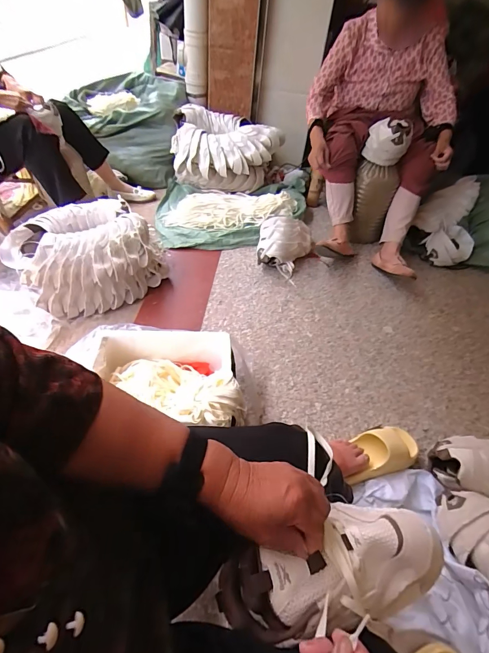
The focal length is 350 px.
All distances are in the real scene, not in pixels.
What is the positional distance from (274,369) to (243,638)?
738 millimetres

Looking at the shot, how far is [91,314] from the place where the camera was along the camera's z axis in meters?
1.188

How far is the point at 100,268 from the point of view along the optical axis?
1.097 metres

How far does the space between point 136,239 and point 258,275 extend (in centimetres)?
46.8

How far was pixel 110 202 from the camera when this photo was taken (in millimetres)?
1256

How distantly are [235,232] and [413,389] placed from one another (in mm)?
926

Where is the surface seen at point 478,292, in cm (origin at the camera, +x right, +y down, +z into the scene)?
(91.2, -13.6, 134.7)

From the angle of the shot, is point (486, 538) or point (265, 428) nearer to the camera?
point (265, 428)

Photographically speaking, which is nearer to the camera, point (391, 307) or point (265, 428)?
point (265, 428)

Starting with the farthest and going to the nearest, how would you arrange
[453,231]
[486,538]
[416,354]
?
[453,231], [416,354], [486,538]

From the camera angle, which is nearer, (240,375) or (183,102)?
(240,375)

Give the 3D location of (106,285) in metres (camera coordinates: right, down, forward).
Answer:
(-0.448, -0.134, 1.146)

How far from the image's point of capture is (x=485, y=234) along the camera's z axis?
4.591 feet

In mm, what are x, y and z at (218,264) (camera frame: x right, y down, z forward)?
(-102, -247, 1378)

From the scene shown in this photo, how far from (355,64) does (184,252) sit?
0.963 metres

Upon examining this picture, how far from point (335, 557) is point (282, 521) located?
80 millimetres

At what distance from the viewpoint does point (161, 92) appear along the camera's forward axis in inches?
72.78

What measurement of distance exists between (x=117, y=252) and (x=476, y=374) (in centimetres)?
118.9

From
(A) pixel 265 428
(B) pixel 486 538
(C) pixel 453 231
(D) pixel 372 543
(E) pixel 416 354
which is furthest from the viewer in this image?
(C) pixel 453 231

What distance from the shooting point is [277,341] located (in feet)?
3.734

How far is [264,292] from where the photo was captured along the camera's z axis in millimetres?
1289

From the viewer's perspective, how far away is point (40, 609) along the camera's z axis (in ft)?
0.642

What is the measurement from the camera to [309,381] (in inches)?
41.02
